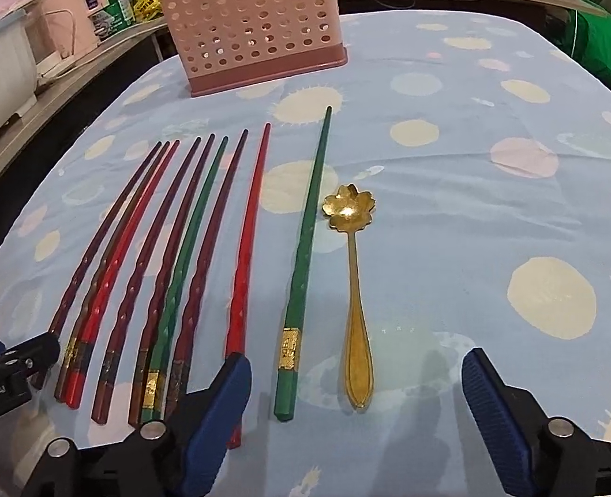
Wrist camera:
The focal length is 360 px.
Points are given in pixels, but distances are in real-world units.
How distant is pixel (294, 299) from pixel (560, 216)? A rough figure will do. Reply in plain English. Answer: It's about 154 mm.
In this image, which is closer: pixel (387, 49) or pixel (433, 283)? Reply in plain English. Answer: Pixel (433, 283) is closer to the camera.
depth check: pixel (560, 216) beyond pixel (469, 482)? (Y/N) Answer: Y.
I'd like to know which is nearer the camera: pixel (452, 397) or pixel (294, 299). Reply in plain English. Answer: Pixel (452, 397) is closer.
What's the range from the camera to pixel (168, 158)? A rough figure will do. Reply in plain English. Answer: Looks like 291 mm.
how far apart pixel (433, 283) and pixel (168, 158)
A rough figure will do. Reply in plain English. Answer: Best guess: 243 mm.
